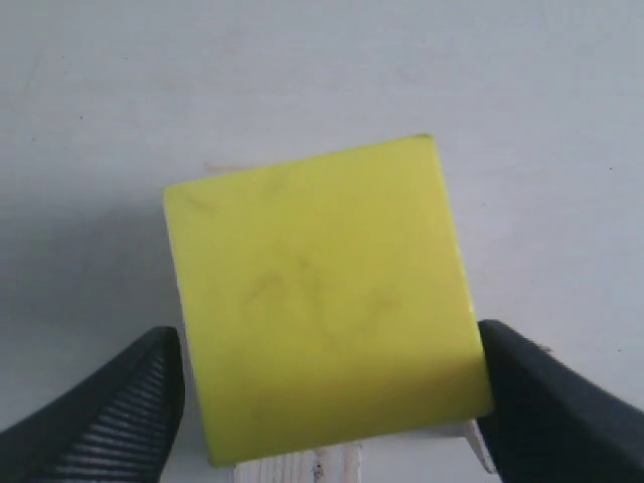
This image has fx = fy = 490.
Q: You're looking through the wrist camera. How would you move to aim straight at the yellow cube? In mm, please.
A: right 1 / up 17
Q: At what distance from the camera does the yellow cube appear? In mm, please. Number only.
A: 101
